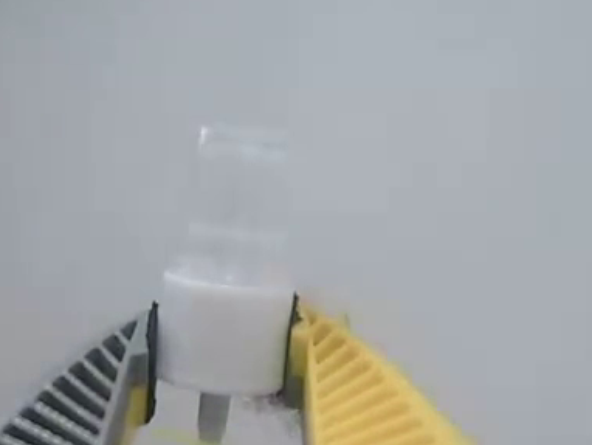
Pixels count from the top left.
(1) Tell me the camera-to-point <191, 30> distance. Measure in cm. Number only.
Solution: 57.0
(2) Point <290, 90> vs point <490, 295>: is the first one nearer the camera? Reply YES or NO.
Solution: NO
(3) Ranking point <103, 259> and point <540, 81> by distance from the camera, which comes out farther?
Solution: point <103, 259>
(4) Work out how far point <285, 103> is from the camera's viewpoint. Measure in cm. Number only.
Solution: 51.2
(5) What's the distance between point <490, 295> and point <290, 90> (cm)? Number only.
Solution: 20.3
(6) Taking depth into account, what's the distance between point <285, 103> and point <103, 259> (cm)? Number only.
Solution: 21.2
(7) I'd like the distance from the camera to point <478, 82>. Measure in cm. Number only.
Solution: 43.8
